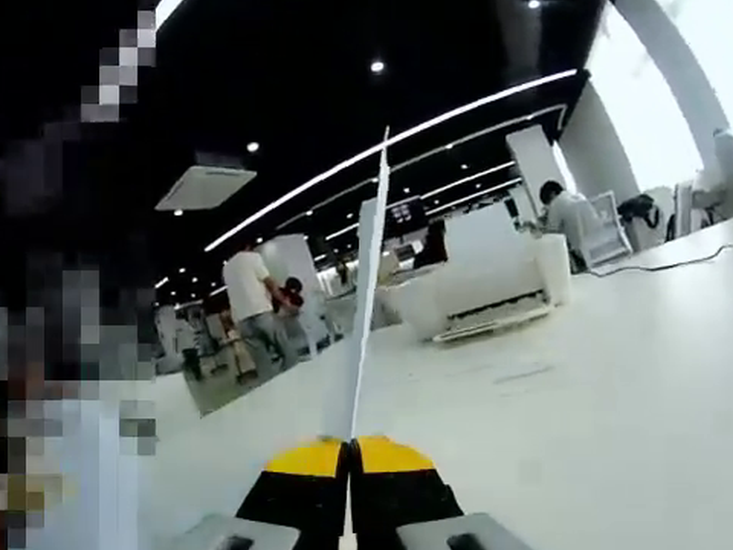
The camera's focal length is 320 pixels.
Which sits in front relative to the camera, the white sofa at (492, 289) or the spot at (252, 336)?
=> white sofa at (492, 289)
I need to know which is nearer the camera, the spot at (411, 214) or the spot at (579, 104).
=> spot at (411, 214)
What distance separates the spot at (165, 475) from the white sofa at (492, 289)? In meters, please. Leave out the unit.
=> 0.74
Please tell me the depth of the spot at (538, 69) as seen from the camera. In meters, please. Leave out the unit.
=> 3.10
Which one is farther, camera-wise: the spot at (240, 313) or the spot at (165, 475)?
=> spot at (240, 313)
